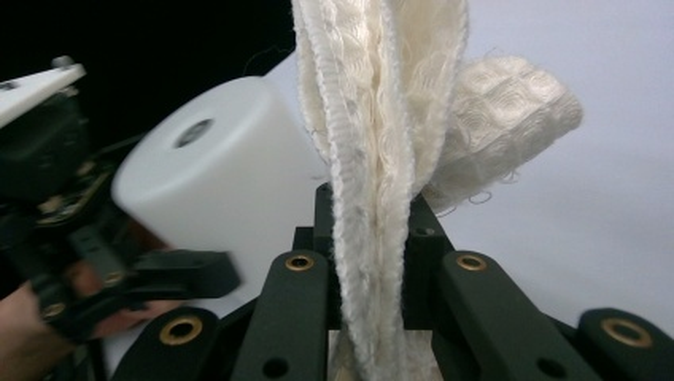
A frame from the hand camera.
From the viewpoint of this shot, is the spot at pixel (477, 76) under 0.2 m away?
yes
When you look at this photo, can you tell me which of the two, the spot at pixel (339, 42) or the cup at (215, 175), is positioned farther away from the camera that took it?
Probably the cup at (215, 175).
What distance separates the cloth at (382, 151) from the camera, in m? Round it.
About 0.08 m.
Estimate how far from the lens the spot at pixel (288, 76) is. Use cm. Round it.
Roughly 49 cm from the viewpoint.
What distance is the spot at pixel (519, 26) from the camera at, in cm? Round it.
It's about 31 cm away.
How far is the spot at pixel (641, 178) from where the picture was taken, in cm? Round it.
The spot at pixel (641, 178) sits about 17 cm away.
